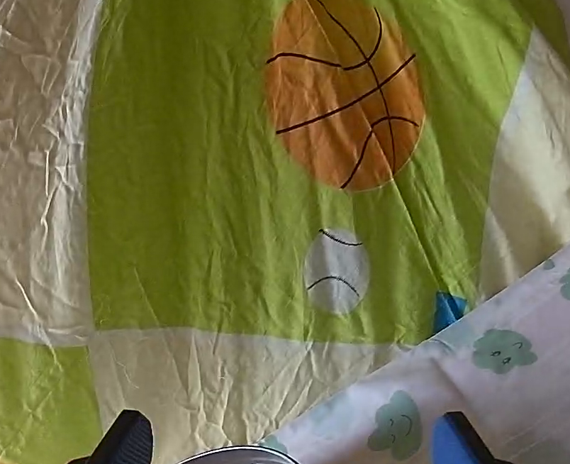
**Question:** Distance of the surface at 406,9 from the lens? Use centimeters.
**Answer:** roughly 31.7cm

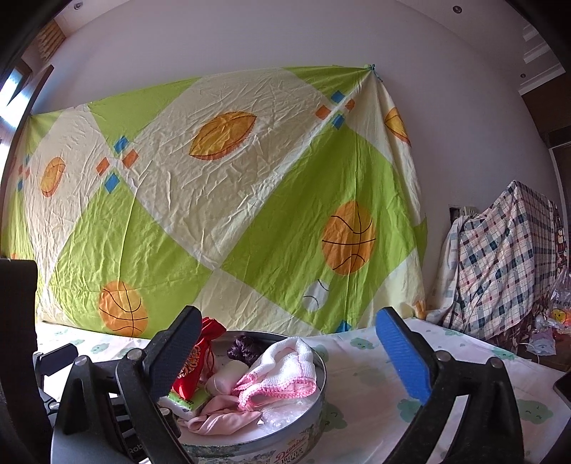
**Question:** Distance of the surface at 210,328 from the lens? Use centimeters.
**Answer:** roughly 26.4cm

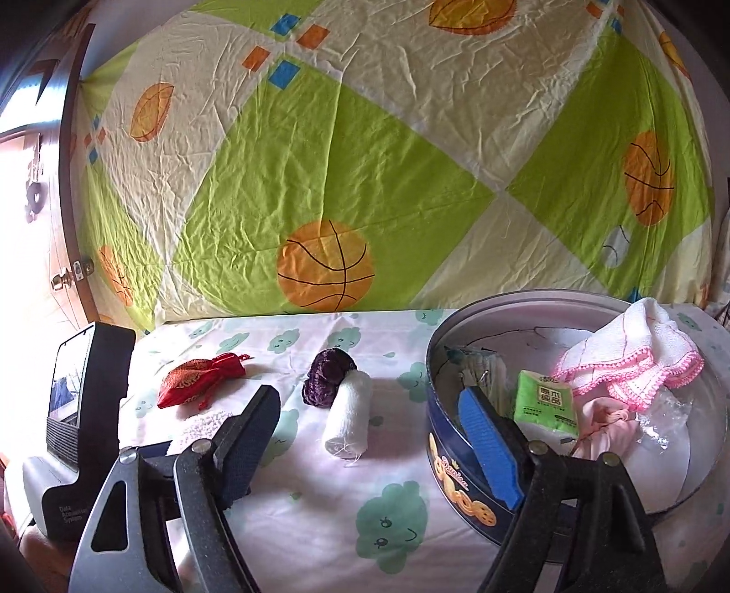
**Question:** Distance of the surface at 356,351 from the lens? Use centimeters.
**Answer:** roughly 34.3cm

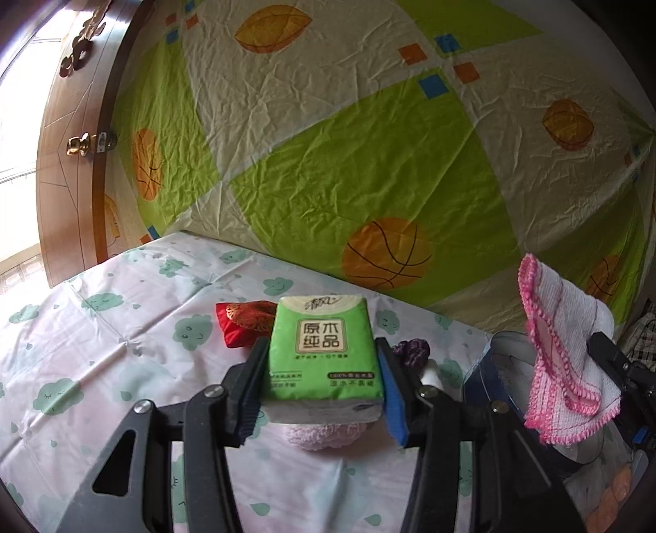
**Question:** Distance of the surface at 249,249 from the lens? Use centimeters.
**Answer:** roughly 49.1cm

